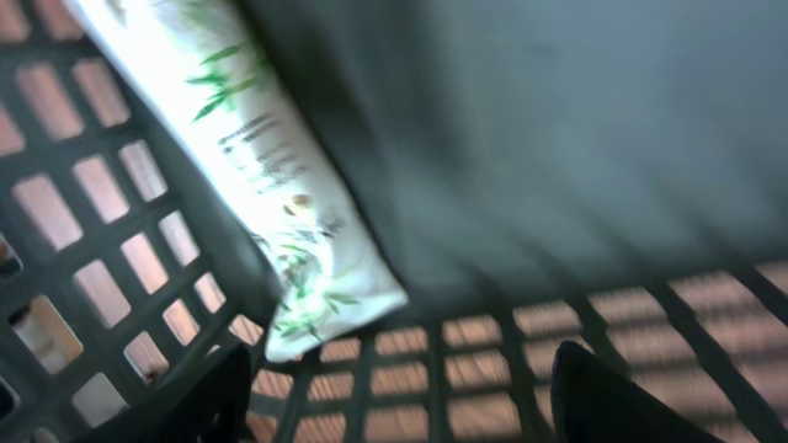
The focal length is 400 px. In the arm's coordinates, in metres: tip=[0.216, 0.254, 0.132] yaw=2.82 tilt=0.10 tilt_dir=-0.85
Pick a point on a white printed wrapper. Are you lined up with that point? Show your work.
White printed wrapper: pixel (179, 47)
Where the gripper would land: (414, 208)
Offset right in the image ~ -0.078 m
Offset up in the image ~ 0.070 m
Image right, in the arm's axes = (cos(yaw), sin(yaw)) = (cos(2.82), sin(2.82)) = (-0.949, 0.316)
Image up, in the arm's axes = (-sin(yaw), cos(yaw)) = (-0.316, -0.949)
Move = offset right * image right + offset up * image up = -0.078 * (-0.949, 0.316) + 0.070 * (-0.316, -0.949) = (0.052, -0.091) m
Target = tip + move = (0.216, 0.254) + (0.052, -0.091) = (0.268, 0.163) m
Distance to move = sqrt(0.052**2 + (-0.091)**2) = 0.105 m
Lined up (within 0.02 m)? 0.105 >= 0.02, so no
